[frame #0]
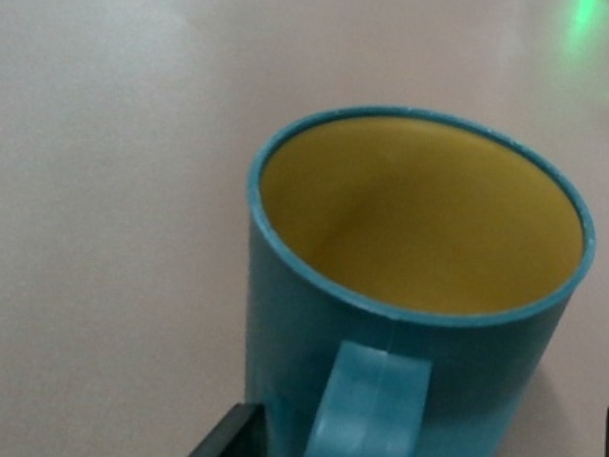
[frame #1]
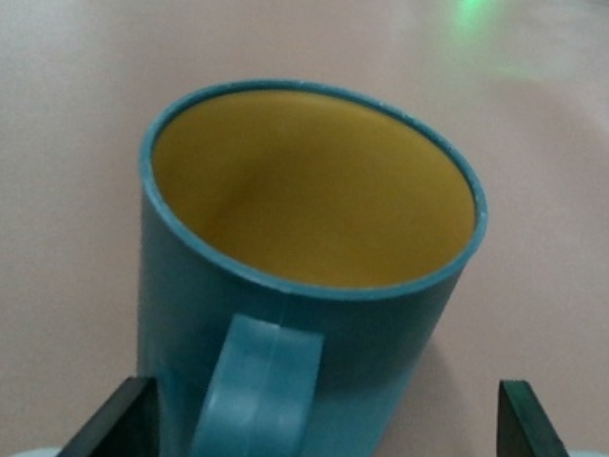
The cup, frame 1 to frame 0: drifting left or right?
right
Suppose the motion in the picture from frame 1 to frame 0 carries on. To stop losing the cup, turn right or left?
right
